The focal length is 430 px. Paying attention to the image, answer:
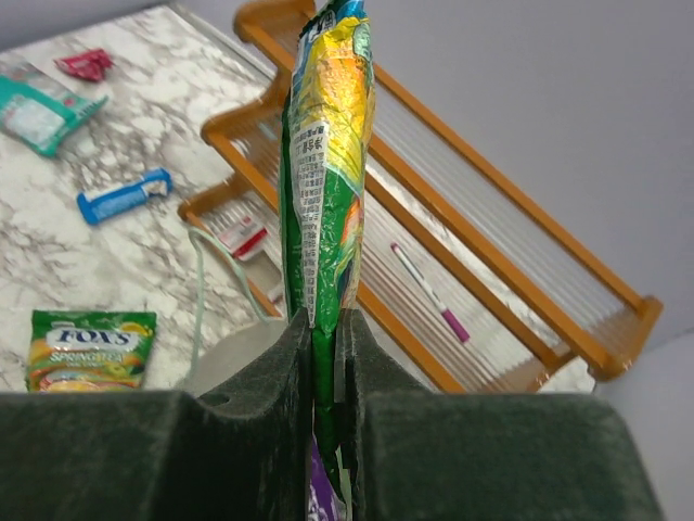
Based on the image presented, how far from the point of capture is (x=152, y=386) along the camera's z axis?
1.674 feet

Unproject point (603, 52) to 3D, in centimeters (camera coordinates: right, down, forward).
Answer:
(31.4, -25.9, 52.1)

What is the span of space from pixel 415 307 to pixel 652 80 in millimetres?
395

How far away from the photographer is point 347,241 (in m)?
0.12

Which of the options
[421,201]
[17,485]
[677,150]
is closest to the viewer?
[17,485]

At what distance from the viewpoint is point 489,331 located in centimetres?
66.2

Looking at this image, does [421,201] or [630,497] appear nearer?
[630,497]

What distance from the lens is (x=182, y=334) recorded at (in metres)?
0.55

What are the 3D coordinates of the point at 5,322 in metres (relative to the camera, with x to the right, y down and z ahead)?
(-0.409, 0.072, 0.503)

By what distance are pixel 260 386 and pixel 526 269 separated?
36.0 cm

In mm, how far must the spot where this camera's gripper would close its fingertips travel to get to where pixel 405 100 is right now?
359

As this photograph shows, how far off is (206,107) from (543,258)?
64.0cm

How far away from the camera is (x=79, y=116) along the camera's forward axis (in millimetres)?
650

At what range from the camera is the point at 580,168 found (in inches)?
24.38

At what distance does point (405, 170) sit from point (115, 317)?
1.295ft

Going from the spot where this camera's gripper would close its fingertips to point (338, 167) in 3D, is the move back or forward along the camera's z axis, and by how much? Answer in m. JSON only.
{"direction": "back", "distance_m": 0.028}

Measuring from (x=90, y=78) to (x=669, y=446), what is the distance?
1024 mm

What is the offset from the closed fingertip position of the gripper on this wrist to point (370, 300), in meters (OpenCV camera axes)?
(0.030, 0.023, 0.316)

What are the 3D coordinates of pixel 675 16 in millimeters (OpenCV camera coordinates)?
(358, -269, 465)

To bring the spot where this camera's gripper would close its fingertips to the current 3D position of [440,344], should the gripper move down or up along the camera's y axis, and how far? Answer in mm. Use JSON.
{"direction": "down", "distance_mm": 77}

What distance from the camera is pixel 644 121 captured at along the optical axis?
536mm

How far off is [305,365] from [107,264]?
57.6 cm

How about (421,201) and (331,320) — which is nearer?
(331,320)

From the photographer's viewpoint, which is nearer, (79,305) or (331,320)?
(331,320)

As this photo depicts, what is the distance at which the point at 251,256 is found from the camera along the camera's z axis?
0.61 meters

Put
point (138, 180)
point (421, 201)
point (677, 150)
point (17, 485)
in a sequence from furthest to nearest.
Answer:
point (138, 180) → point (677, 150) → point (421, 201) → point (17, 485)

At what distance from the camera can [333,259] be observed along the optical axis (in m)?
0.12
